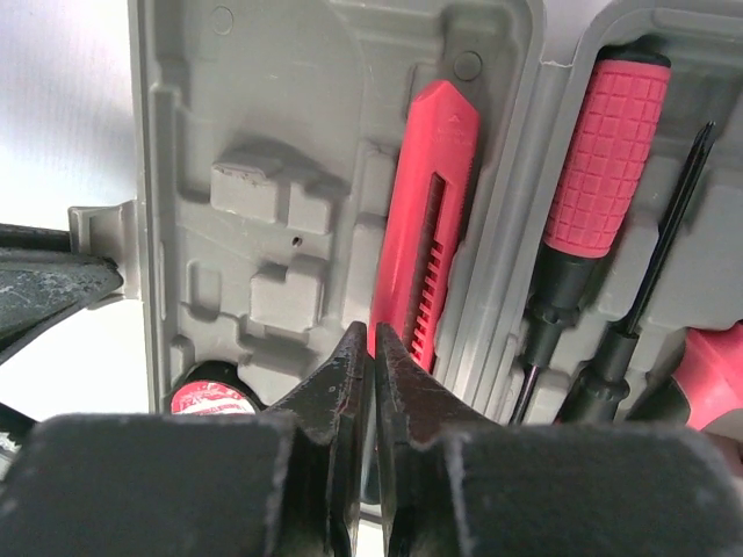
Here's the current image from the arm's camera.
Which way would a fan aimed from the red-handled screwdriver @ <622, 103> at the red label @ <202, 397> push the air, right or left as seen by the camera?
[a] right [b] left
[b]
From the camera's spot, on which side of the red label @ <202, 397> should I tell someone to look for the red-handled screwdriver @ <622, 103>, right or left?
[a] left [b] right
[b]
